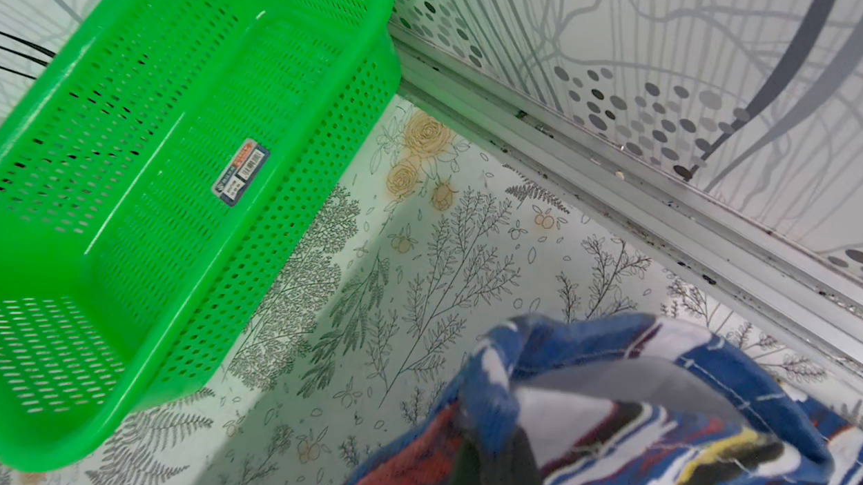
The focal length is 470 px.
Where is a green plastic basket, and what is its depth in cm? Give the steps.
Pixel: (106, 248)
Edges: (35, 83), (278, 271)
Span in pixels = √((278 − 35)² + (271 − 83)²) = 307 px
Real span ≈ 25.0 cm
Depth = focal length × real span ÷ span in pixels = 470 × 25.0 ÷ 307 = 38.3 cm
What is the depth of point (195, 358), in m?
0.320
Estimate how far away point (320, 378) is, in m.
0.335
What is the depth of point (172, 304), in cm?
26.8
